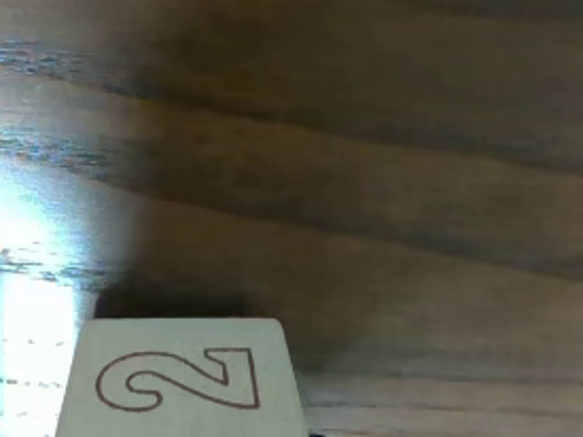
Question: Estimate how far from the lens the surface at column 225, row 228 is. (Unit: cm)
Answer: Looks like 9.9 centimeters.

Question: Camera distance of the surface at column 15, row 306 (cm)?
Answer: It's 9.9 centimeters away.

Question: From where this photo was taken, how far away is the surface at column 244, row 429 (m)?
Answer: Approximately 0.078 meters.

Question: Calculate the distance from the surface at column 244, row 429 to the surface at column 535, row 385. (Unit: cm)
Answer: About 5.7 centimeters apart.

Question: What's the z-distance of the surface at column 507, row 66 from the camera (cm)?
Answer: The camera is 9.6 centimeters from the surface at column 507, row 66.

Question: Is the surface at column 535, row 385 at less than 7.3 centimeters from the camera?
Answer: No

